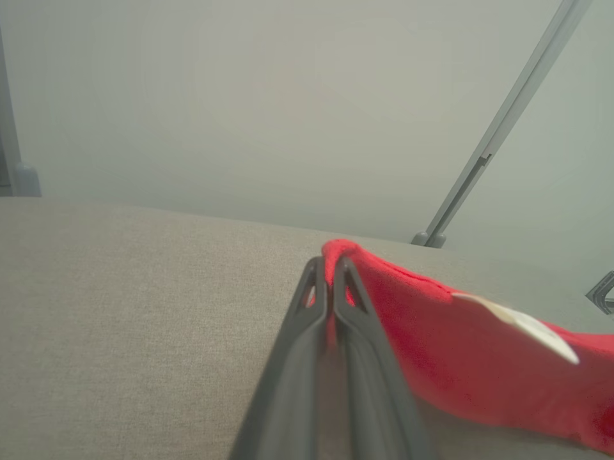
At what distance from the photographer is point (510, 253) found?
0.944 m

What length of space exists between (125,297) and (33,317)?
0.218ft

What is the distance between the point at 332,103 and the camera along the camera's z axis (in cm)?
61.3

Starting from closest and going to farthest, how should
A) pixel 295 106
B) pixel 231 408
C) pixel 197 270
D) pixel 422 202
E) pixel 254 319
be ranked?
pixel 231 408
pixel 254 319
pixel 197 270
pixel 295 106
pixel 422 202

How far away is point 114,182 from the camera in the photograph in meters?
0.645

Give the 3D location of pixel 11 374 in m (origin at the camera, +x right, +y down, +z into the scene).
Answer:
(-0.207, 0.101, 0.229)

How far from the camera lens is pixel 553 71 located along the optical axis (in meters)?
0.631

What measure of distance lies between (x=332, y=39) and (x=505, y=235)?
0.745 m

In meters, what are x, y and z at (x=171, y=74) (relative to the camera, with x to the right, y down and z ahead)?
(-0.230, -0.264, 0.543)

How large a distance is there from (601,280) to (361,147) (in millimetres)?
1172

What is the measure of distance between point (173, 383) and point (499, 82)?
0.769m

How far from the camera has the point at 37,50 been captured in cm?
49.3

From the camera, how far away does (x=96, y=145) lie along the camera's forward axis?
59.8 centimetres

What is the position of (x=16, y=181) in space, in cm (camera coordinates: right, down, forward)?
(-54.3, -9.2, 61.1)

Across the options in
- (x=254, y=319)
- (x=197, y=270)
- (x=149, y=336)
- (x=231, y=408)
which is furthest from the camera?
(x=197, y=270)

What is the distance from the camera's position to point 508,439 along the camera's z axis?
26.8 cm

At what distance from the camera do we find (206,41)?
521 mm

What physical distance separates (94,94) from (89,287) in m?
0.405

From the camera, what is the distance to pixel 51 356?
9.65 inches

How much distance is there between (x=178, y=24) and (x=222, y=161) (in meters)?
0.243

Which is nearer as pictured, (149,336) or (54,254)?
(149,336)

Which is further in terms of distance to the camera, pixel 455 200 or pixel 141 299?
pixel 455 200

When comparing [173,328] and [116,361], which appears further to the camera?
[173,328]
